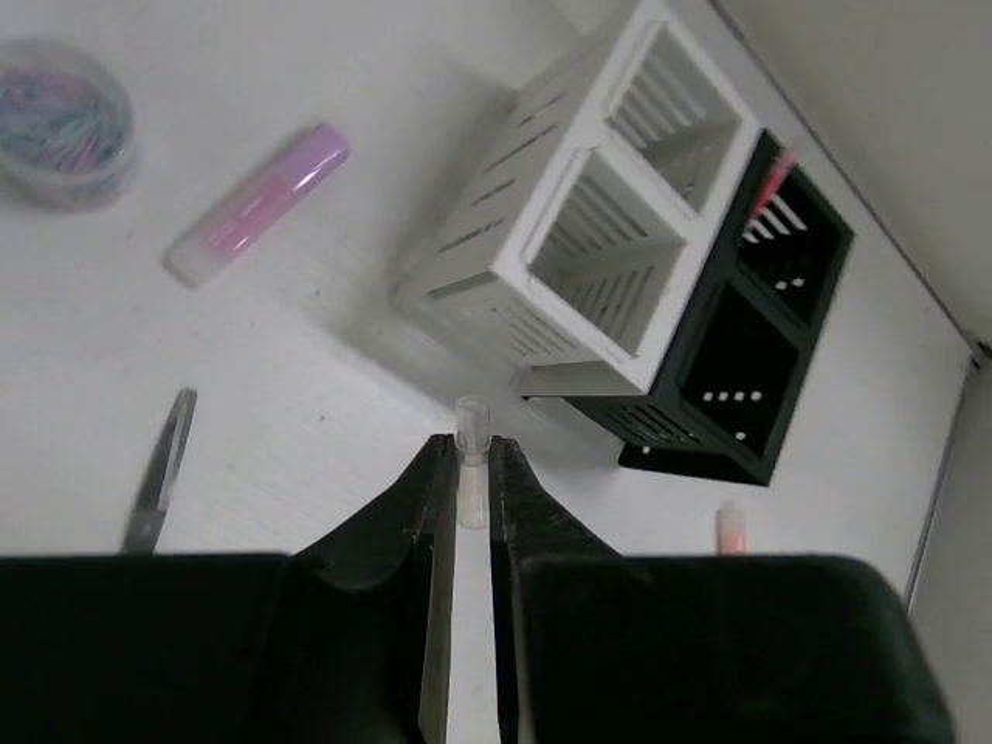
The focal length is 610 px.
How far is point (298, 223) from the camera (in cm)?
35.0
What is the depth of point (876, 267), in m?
0.656
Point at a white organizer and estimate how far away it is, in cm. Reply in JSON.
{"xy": [597, 254], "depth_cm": 37.4}
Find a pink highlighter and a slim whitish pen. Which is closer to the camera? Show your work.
Pink highlighter: pixel (261, 202), depth ≈ 32.7 cm
Slim whitish pen: pixel (470, 427), depth ≈ 14.1 cm
Compare the depths: 14.1 < 32.7
Answer: slim whitish pen
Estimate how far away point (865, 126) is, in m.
0.590
